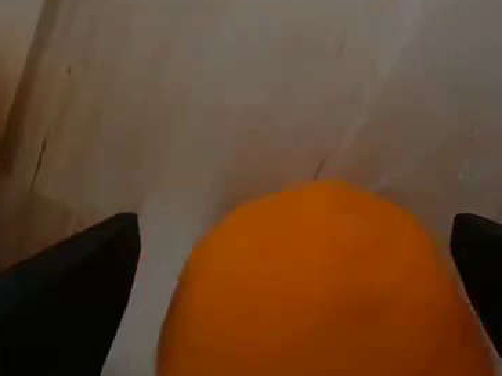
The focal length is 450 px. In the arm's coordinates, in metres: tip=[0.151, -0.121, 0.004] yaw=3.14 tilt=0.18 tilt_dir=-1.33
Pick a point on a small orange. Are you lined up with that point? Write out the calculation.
Small orange: pixel (328, 285)
Where the gripper would land: (303, 235)
Offset right in the picture: about 0.004 m
Offset up in the picture: about -0.003 m
Picture right, in the arm's axes = (cos(yaw), sin(yaw)) = (cos(3.14), sin(3.14)) = (-1.000, 0.002)
Picture up, in the arm's axes = (-sin(yaw), cos(yaw)) = (-0.002, -1.000)
Move = offset right * picture right + offset up * picture up = 0.004 * (-1.000, 0.002) + (-0.003) * (-0.002, -1.000) = (-0.004, 0.003) m
Goal = tip + move = (0.151, -0.121) + (-0.004, 0.003) = (0.147, -0.118) m
Distance to move = sqrt((-0.004)^2 + 0.003^2) = 0.005 m
Lined up (within 0.02 m)? 0.005 < 0.02, so yes
